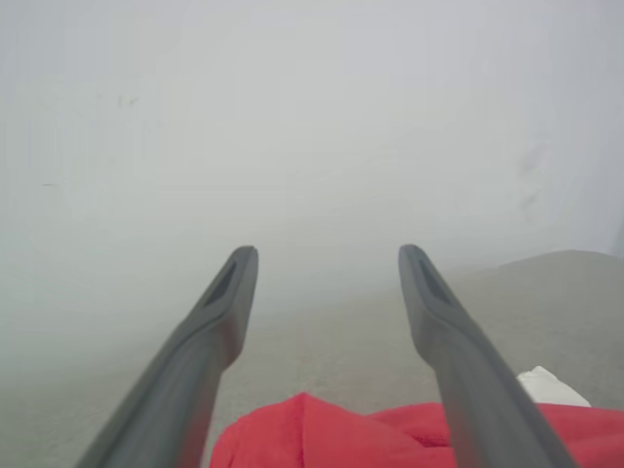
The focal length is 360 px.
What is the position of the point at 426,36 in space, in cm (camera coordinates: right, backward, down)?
(17.6, -53.2, -30.6)

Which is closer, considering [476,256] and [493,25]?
[493,25]

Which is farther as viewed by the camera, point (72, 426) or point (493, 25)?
point (493, 25)

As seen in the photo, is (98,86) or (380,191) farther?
(380,191)

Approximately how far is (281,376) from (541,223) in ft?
2.25

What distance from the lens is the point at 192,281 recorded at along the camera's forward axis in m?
0.55

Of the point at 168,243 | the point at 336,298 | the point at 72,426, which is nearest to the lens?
the point at 72,426

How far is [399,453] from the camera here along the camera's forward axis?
0.720ft

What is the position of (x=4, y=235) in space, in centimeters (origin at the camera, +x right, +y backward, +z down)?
(-38.1, -45.6, 0.1)

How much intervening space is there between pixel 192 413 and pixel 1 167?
513mm

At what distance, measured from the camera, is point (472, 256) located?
0.71 m

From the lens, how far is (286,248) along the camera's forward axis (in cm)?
57.9

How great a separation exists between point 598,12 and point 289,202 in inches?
27.39

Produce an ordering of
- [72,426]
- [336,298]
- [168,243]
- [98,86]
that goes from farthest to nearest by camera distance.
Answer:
[336,298], [168,243], [98,86], [72,426]

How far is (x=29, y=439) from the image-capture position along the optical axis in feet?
0.99

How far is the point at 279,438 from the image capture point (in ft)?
0.81

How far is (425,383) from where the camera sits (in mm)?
326

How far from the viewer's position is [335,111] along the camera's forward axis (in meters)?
0.53

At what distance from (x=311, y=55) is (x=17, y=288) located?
1.635ft

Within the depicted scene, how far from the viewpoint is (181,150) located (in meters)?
0.48

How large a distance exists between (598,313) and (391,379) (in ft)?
0.99

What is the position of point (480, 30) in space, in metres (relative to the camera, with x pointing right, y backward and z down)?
(0.276, -0.556, -0.335)

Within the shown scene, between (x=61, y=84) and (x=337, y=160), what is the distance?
358 millimetres
